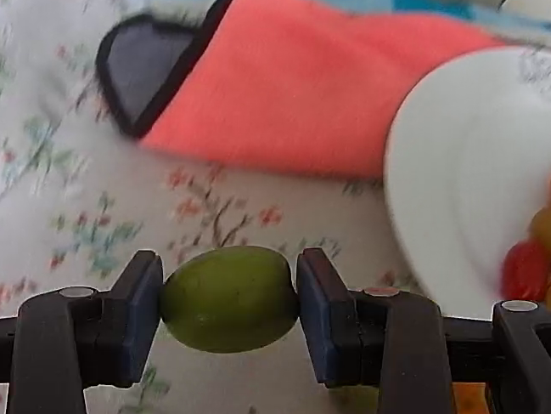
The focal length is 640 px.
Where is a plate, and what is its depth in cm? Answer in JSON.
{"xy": [453, 155], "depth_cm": 28.7}
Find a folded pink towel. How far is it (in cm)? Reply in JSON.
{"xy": [300, 95], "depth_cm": 29.7}
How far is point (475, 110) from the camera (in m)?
0.307
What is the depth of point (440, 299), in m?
0.227
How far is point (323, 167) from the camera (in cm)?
28.9
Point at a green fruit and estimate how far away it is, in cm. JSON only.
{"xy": [230, 309], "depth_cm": 13.6}
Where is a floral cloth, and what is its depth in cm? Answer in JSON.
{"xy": [30, 155], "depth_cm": 29.7}
